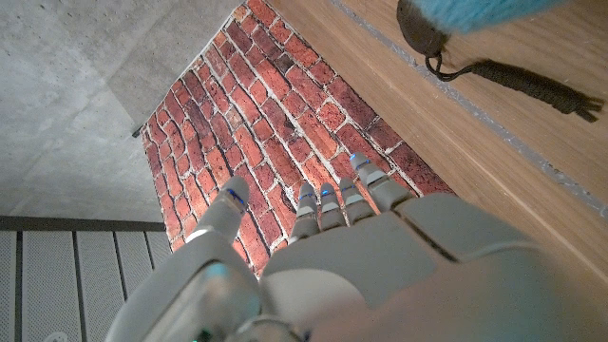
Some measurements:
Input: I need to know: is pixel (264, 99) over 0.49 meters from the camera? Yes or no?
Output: Yes
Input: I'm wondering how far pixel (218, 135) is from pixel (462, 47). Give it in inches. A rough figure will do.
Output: 31 inches
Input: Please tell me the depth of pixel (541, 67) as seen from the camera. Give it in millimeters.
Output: 177 millimeters
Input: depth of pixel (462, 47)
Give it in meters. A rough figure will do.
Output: 0.23 meters
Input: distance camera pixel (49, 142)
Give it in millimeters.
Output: 910 millimeters
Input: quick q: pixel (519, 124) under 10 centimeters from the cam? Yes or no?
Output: No
